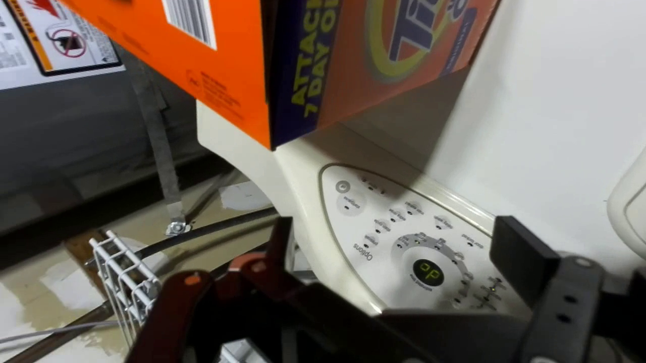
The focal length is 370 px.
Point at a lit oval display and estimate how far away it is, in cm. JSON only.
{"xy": [428, 272], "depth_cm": 39.3}
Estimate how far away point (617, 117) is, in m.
0.325
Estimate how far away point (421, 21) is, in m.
0.247
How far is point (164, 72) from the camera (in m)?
0.232
